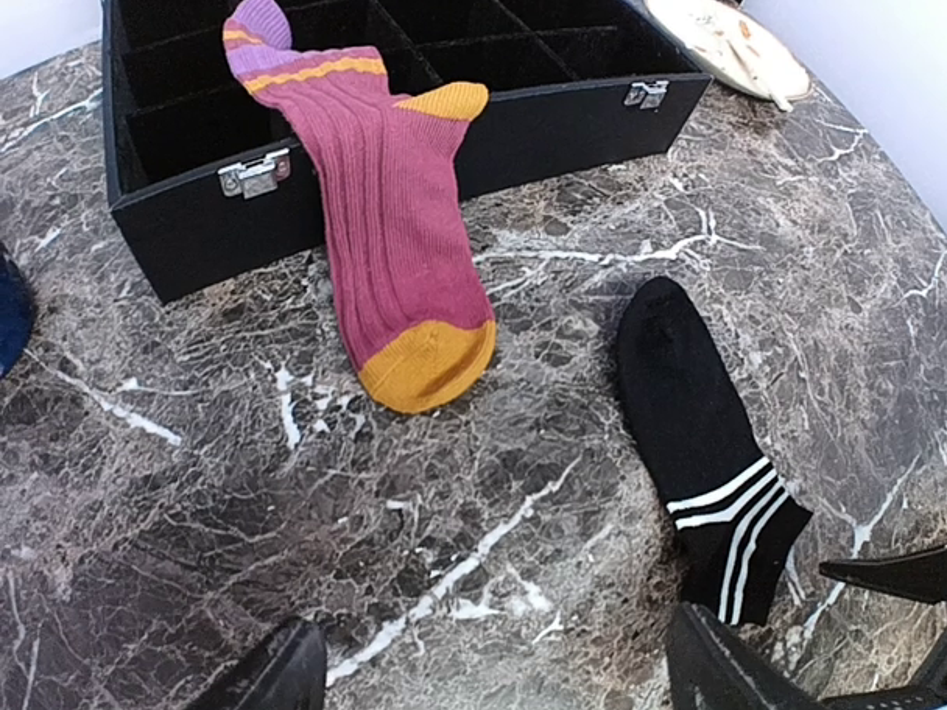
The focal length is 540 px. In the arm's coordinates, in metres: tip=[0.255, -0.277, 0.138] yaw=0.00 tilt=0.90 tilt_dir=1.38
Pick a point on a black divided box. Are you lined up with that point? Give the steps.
Black divided box: pixel (212, 186)
Going straight down, the gripper lands at: (426, 624)
Gap right in the picture ~ -0.102 m
Gap up in the picture ~ 0.158 m
Picture right, in the arm's axes = (cos(yaw), sin(yaw)) = (cos(0.00), sin(0.00)) = (1.000, 0.000)
Picture up, in the arm's axes = (-sin(yaw), cos(yaw)) = (0.000, 1.000)
Move = gap right * picture right + gap up * picture up = -0.102 * (1.000, 0.000) + 0.158 * (0.000, 1.000) = (-0.102, 0.158) m
Target = tip + move = (0.255, -0.277) + (-0.102, 0.158) = (0.153, -0.119) m
Length of the move = sqrt((-0.102)**2 + 0.158**2) = 0.188 m
Lined up (within 0.02 m)? 0.188 >= 0.02, so no
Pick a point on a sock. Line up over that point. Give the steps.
Sock: pixel (735, 514)
Going straight down, the gripper lands at: (426, 624)
Gap right in the picture ~ 0.156 m
Gap up in the picture ~ 0.045 m
Picture right, in the arm's axes = (cos(yaw), sin(yaw)) = (cos(0.00), sin(0.00)) = (1.000, 0.000)
Picture up, in the arm's axes = (-sin(yaw), cos(yaw)) = (0.000, 1.000)
Move = gap right * picture right + gap up * picture up = 0.156 * (1.000, 0.000) + 0.045 * (0.000, 1.000) = (0.156, 0.045) m
Target = tip + move = (0.255, -0.277) + (0.156, 0.045) = (0.411, -0.232) m
Length of the move = sqrt(0.156**2 + 0.045**2) = 0.162 m
Lined up to begin with (within 0.02 m)? 0.162 >= 0.02, so no
